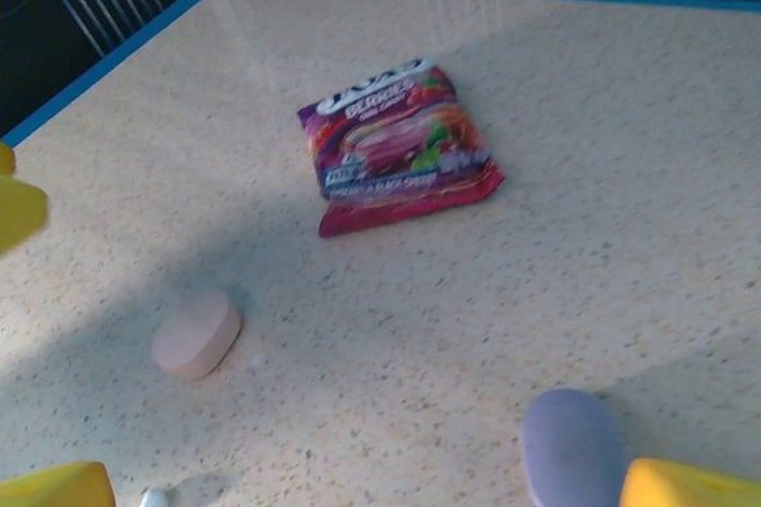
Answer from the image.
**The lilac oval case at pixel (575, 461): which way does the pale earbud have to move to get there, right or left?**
right

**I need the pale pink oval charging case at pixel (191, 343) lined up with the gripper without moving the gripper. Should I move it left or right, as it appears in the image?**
right

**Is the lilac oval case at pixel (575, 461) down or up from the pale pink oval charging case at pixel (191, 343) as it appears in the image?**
down

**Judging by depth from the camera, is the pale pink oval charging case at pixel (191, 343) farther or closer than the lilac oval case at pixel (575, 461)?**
farther

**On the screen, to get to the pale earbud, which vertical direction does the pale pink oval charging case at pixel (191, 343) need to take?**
down

